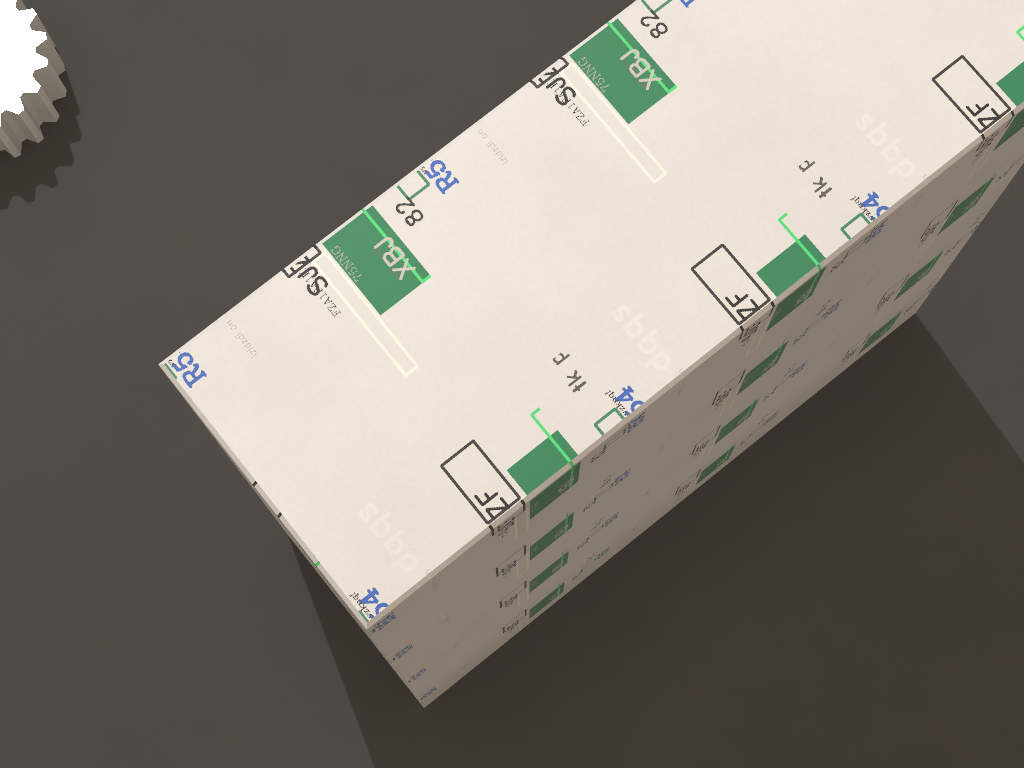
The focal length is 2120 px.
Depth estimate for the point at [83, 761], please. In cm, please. Approx. 54.1 cm.
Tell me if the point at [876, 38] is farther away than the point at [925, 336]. Nope.
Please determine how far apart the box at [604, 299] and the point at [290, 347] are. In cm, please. Approx. 5.4 cm.
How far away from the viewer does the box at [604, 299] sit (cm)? Approx. 36.1 cm.
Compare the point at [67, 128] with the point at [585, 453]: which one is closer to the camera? The point at [585, 453].
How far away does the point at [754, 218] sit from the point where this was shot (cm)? Approx. 36.4 cm.
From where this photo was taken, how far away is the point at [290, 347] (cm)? Approx. 36.0 cm.
